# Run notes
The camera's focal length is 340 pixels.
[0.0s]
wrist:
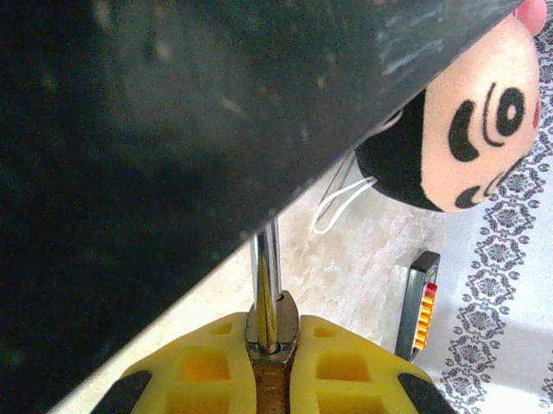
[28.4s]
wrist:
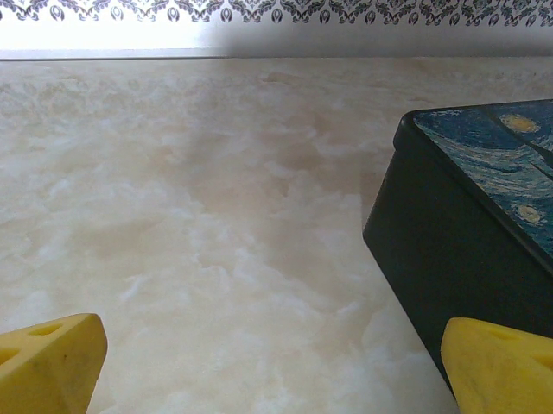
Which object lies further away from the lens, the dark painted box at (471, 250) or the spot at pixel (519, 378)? the dark painted box at (471, 250)
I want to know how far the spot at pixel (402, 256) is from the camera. about 7.0 in
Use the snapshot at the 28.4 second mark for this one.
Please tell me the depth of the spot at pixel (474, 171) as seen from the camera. about 5.4 in
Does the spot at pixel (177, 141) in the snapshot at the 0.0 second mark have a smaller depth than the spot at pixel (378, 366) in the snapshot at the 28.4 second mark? yes
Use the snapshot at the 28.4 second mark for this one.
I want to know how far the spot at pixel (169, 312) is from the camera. about 6.9 in
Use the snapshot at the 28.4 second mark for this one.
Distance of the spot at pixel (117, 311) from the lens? about 6.9 in
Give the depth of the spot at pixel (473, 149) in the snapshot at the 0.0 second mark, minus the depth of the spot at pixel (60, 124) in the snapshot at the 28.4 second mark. -5.2 in
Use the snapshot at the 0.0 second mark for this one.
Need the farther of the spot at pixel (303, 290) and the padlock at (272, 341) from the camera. the spot at pixel (303, 290)
